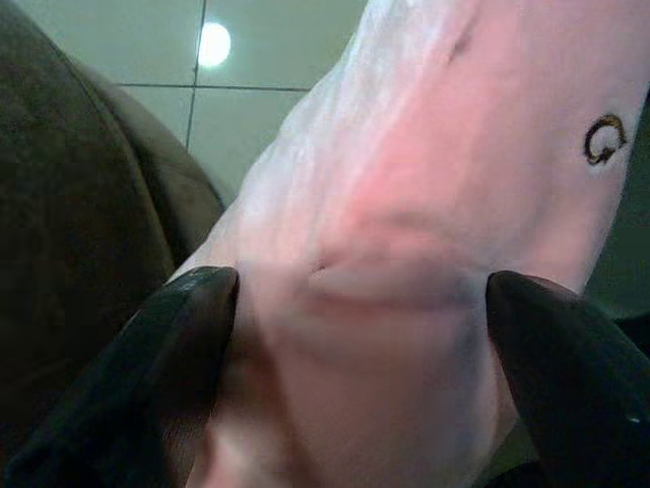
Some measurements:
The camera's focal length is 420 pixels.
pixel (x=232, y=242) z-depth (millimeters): 115
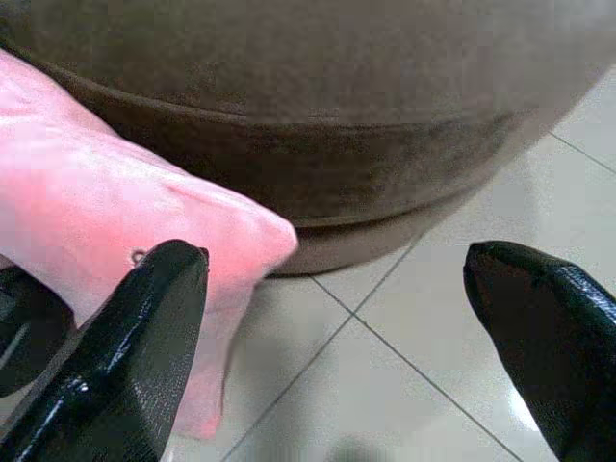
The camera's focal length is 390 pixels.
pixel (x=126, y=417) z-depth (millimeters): 60
